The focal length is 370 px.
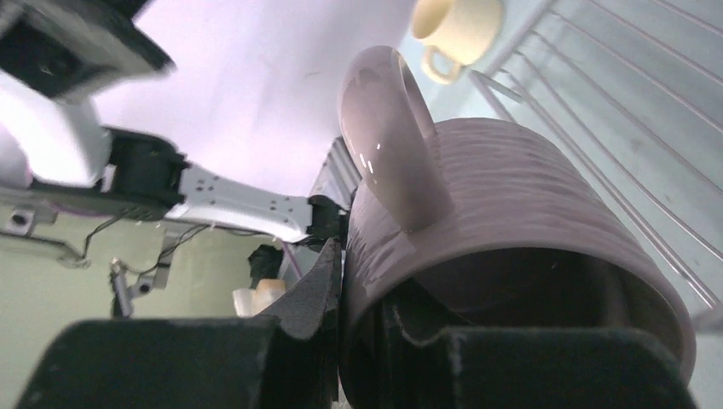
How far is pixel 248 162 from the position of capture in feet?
2.811

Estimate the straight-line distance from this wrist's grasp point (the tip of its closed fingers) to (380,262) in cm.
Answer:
5.8

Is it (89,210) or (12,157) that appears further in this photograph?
(12,157)

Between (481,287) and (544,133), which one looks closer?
(481,287)

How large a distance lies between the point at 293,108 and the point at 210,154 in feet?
0.696

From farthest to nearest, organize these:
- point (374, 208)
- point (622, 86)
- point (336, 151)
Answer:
point (336, 151), point (622, 86), point (374, 208)

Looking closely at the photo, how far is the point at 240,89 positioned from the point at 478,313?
2.371 feet

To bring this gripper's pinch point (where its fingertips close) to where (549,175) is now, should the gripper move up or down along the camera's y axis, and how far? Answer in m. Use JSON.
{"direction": "up", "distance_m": 0.025}

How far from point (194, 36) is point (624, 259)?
764 mm

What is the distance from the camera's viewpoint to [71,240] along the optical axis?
0.784 metres

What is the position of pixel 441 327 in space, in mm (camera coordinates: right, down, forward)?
(15, 24, 71)

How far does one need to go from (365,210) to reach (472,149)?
0.125ft

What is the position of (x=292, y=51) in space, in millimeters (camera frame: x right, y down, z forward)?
(-146, -309, 739)

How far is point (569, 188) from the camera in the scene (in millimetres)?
98

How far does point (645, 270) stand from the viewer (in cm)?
8.1

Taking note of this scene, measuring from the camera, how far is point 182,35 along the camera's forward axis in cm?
66.0

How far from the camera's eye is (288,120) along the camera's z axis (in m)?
0.827

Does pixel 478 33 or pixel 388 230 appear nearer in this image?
pixel 388 230

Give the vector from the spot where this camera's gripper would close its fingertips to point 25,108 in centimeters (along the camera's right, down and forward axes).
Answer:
(-25.9, -9.1, 13.0)

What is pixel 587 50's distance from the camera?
38.5 cm

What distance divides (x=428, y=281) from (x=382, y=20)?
0.728 m

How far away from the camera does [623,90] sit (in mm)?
347

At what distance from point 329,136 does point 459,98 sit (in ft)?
1.347

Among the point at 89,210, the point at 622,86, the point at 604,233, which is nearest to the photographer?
the point at 604,233

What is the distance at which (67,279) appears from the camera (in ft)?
3.520

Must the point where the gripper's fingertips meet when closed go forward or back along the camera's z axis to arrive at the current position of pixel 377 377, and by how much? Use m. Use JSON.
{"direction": "back", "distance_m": 0.043}

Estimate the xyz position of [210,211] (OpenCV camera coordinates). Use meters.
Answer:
(-0.200, 0.009, 0.476)
